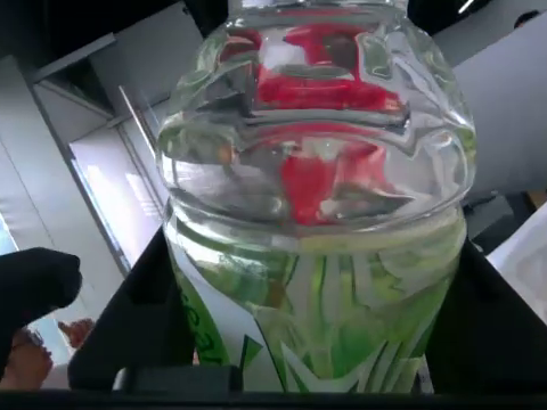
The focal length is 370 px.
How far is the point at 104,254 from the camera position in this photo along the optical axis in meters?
2.614

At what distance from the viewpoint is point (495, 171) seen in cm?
80.9

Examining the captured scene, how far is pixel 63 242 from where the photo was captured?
2577 mm

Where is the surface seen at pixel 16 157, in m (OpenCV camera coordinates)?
(-1.775, -0.327, 2.570)

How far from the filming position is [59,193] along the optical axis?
2.593 metres

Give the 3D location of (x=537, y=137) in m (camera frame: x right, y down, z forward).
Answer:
(0.492, -0.126, 0.685)

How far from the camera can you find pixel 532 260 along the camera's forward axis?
1.507 ft

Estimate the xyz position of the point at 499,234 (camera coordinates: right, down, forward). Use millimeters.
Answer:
(495, 64, 807)

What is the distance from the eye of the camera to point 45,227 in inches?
101.37

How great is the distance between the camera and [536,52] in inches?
25.31

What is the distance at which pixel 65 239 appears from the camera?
258.1cm

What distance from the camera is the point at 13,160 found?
256.5 centimetres
